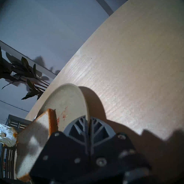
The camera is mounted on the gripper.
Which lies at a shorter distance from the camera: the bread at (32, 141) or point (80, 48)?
bread at (32, 141)
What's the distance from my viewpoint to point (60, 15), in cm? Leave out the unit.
99.2
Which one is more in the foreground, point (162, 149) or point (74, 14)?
point (162, 149)
